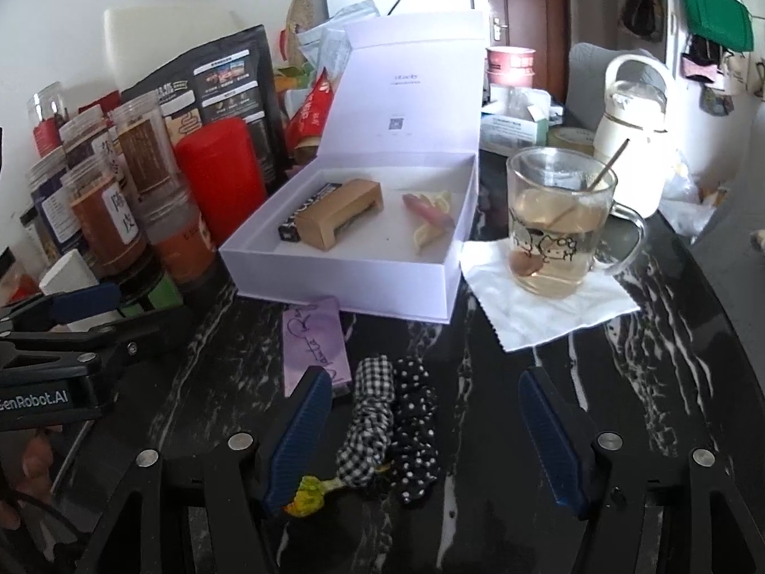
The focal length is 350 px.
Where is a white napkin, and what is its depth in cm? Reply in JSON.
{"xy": [551, 304], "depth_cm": 28.1}
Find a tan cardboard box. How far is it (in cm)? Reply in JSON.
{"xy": [336, 218], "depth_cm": 36.0}
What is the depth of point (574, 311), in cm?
27.3
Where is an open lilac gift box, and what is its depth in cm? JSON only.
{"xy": [349, 282], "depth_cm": 27.6}
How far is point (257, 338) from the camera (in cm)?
28.3
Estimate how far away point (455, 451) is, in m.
0.197
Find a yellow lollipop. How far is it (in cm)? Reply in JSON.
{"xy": [306, 497], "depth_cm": 15.8}
